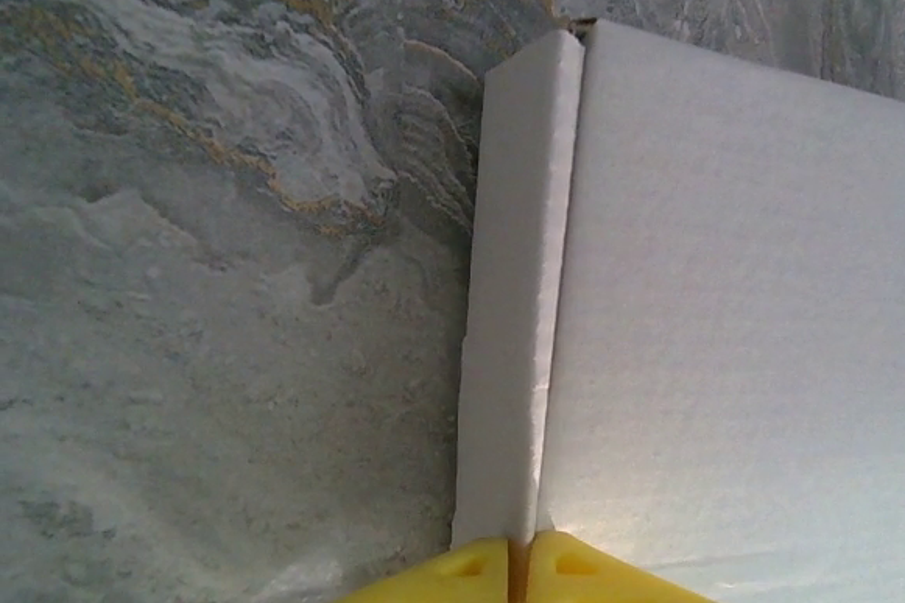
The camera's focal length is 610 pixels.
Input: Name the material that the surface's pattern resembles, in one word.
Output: Marble
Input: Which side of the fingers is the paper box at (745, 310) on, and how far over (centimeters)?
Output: Right by 4.1 cm.
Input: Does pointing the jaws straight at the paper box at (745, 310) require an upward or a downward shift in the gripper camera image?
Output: Up.
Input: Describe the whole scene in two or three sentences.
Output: A white cardboard box, only partly in view, takes up the right side of the photo, with a folded edge running along its left side. It lies on a grey, stone-patterned surface with wavy veins and some golden-brown streaks. Two yellow gripper fingers show at the bottom, near the box's folded edge.
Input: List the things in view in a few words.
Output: White cardboard box, yellow gripper fingers
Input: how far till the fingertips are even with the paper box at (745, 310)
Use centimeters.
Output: 3.1 cm.
